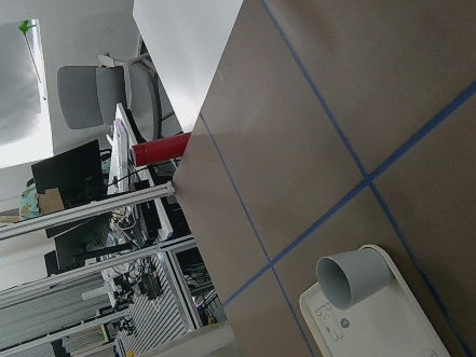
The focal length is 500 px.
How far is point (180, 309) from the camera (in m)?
2.028
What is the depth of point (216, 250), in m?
1.343
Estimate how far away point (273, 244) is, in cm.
102.6
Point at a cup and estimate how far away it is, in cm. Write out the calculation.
Position in the image: (352, 275)
Edge pixels: (322, 288), (383, 258)
Apparent span = √((383 − 322)² + (288 − 258)²) = 68 px
True span ≈ 9.6 cm
Distance = focal length × true span ÷ apparent span = 500 × 9.6 ÷ 68 = 70.6 cm
